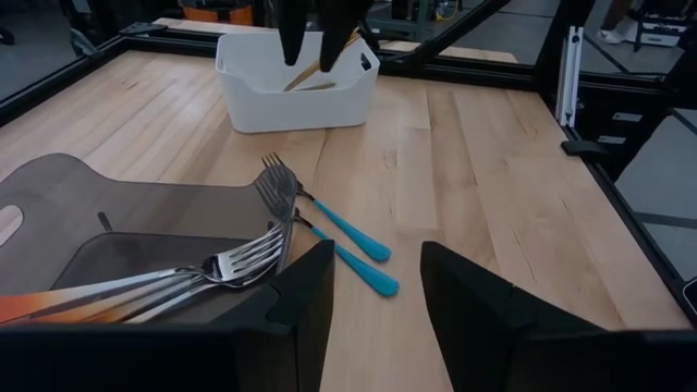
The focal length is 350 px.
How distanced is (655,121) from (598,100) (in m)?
0.107

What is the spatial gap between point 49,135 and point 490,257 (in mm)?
509

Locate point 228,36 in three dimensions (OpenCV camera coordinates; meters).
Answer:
(-0.156, -0.208, 0.446)

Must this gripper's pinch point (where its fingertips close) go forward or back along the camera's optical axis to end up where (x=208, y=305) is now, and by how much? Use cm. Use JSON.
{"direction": "forward", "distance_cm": 15.3}

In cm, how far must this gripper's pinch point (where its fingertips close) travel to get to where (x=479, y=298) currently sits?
4.3

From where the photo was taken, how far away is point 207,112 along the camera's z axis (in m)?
0.474

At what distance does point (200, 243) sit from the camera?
0.308 meters

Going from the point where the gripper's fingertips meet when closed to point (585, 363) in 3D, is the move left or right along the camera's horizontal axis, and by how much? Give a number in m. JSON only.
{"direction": "right", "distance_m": 0.019}

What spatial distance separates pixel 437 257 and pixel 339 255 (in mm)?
224

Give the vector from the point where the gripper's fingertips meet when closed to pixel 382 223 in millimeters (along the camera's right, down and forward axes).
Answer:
(21, 4, 234)

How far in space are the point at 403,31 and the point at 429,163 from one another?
260.9cm

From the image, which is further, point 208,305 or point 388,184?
point 388,184

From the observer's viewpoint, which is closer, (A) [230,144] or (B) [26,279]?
(B) [26,279]

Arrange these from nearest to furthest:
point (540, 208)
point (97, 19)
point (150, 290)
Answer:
point (150, 290), point (540, 208), point (97, 19)

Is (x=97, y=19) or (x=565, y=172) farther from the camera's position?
(x=97, y=19)

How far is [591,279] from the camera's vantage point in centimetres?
30.9

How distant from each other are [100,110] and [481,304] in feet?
1.798

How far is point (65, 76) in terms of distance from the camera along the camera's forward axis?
0.504 meters

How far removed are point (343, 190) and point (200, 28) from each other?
0.556m

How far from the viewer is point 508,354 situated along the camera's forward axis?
6.0 centimetres

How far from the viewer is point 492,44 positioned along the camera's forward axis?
2947 millimetres

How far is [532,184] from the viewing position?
40.6cm

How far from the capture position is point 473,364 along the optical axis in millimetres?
73

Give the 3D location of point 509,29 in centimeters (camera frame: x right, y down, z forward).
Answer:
(148.3, -159.5, 327.5)

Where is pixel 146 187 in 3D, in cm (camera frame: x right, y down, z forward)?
(-18.1, -1.1, 31.1)

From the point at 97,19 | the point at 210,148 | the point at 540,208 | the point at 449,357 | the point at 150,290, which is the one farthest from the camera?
the point at 97,19

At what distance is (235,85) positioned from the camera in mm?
400
